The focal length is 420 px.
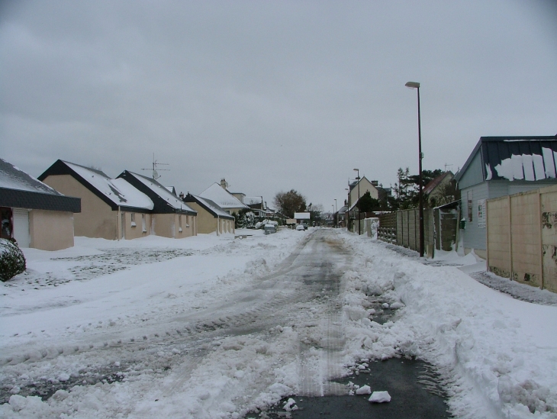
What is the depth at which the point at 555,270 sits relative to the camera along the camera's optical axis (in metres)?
8.42

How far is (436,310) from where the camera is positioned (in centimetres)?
710

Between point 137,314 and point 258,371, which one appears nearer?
point 258,371

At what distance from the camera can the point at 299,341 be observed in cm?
615

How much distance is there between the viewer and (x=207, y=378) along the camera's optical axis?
4645 millimetres

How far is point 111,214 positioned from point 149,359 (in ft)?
87.8

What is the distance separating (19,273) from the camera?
41.0 ft

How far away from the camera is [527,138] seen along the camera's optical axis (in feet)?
51.5

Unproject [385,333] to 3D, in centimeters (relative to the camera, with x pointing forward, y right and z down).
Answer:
(647, 165, 190)

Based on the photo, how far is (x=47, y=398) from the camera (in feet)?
14.0

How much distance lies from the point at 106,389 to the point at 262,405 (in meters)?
1.70

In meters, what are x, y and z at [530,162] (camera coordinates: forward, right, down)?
(15.25, 9.14, -1.71)

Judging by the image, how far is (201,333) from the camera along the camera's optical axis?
668 centimetres

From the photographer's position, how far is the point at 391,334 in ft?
21.0

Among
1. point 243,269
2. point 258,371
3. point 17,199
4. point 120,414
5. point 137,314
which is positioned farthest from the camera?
point 17,199

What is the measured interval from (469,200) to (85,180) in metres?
25.2

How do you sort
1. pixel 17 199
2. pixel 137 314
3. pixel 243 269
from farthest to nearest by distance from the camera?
1. pixel 17 199
2. pixel 243 269
3. pixel 137 314

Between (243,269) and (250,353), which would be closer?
(250,353)

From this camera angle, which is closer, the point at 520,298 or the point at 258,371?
the point at 258,371

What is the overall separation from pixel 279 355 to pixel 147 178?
3997 centimetres

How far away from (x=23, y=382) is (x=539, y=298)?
8.71 metres

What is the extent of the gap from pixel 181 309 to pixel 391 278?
6.01 metres

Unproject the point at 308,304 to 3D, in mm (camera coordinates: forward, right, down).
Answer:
(8867, 635, 1994)
